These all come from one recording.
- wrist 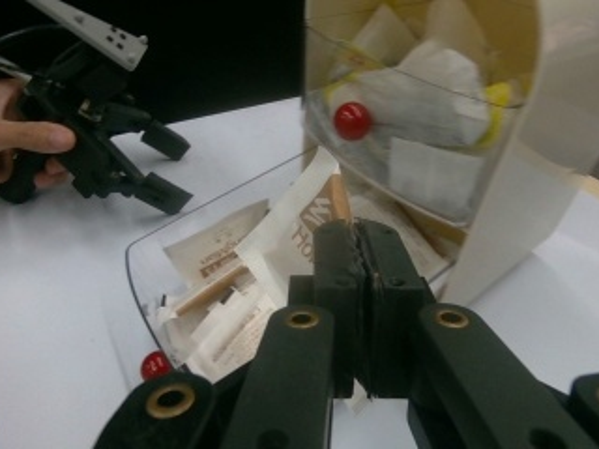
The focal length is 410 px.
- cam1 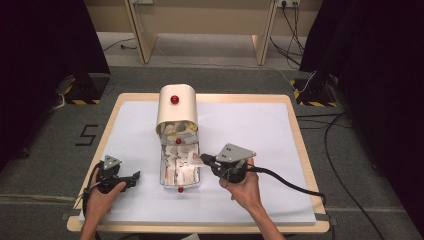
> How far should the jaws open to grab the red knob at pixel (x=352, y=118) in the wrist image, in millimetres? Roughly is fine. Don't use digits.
Seventeen millimetres.
